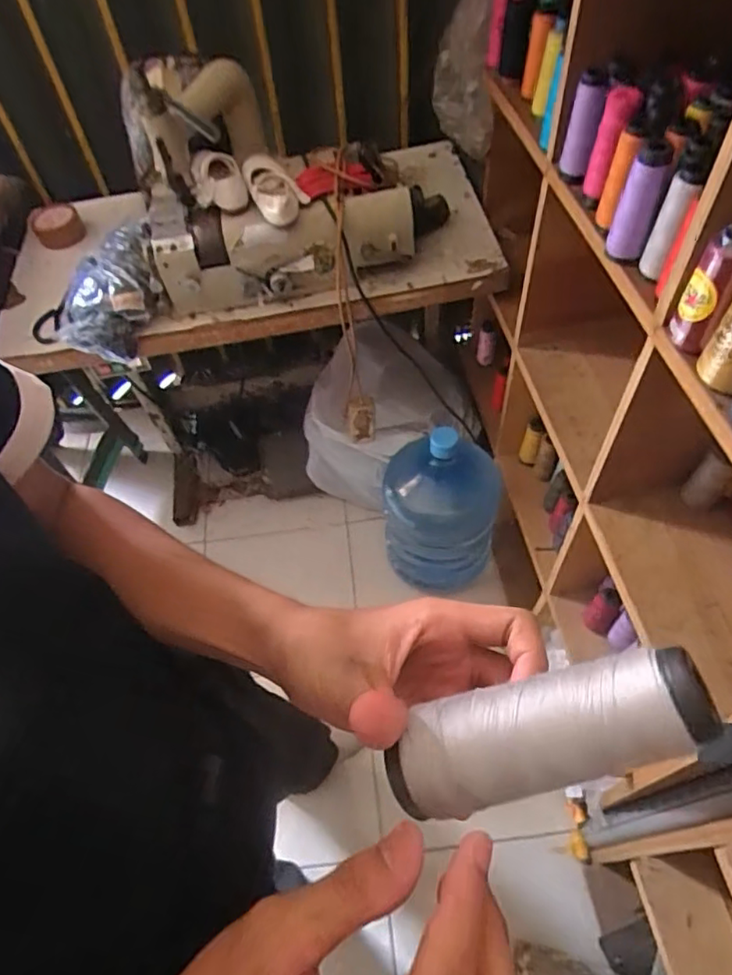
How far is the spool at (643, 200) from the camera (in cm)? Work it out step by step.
Edges: (663, 139), (618, 263)
Physical size ~ 13.7 cm
Size in pixels = sqrt((663 - 618)**2 + (263 - 139)**2) = 132 px
Focal length ~ 590 px
Distance from the camera = focal length * physical size / size in pixels = 590 * 13.7 / 132 = 61.2 cm
